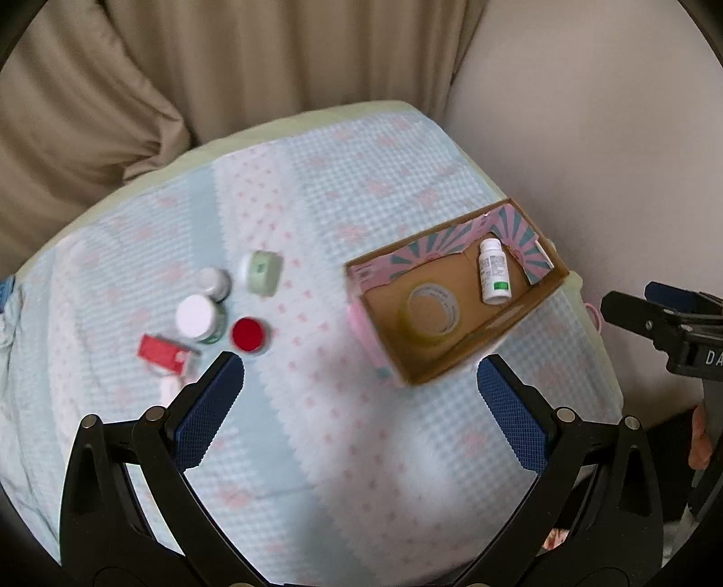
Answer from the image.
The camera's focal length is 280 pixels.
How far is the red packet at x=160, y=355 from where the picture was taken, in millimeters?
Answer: 345
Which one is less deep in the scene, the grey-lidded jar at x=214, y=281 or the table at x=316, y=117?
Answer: grey-lidded jar
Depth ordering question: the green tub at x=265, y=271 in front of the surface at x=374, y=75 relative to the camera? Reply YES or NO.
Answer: YES
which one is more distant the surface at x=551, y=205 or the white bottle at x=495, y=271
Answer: surface at x=551, y=205
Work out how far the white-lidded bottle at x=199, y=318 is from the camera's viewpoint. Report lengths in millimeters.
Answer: 360
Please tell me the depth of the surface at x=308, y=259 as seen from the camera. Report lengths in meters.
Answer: 0.450
